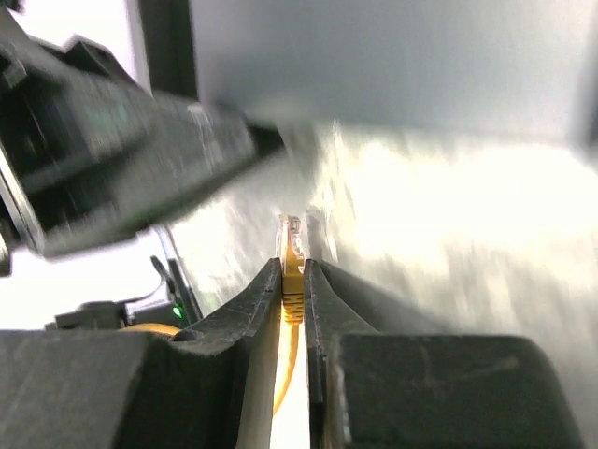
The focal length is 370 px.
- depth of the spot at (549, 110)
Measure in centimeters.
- 6.3 centimeters
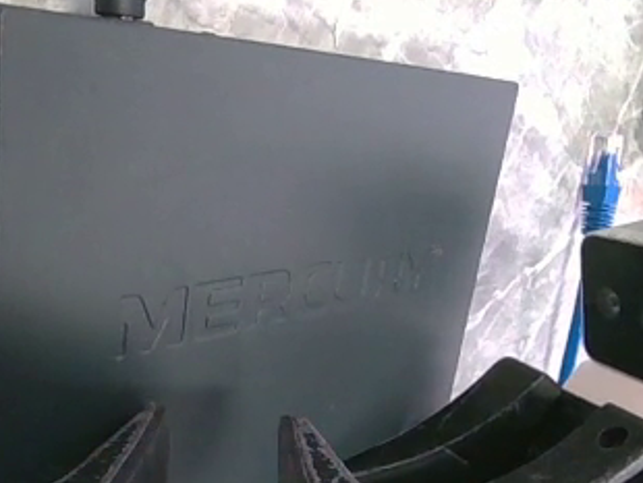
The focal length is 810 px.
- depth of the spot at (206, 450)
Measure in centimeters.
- 16.1 centimeters
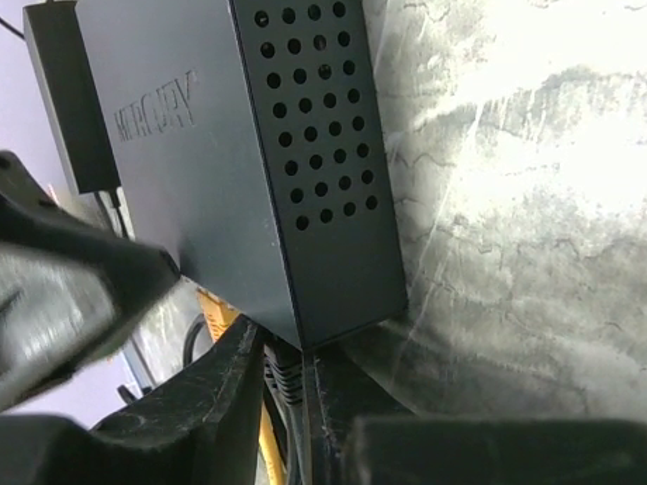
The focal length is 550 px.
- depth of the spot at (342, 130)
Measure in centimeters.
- 10.0 centimeters
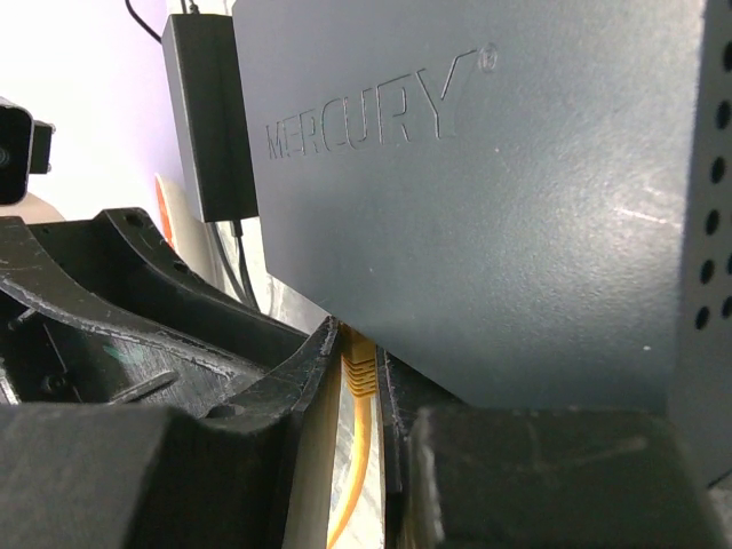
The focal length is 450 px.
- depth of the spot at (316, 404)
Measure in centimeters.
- 7.8 centimeters
